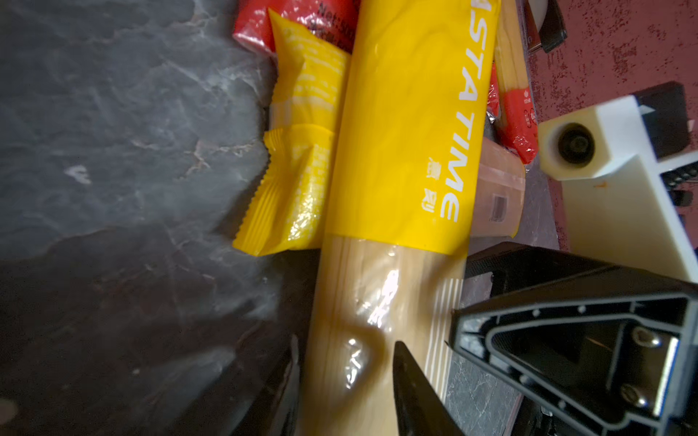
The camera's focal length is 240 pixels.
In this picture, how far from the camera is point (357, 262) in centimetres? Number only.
9.5

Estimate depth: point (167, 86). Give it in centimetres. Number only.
8.9

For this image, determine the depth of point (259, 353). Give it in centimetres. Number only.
10.2

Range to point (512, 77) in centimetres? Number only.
26.7

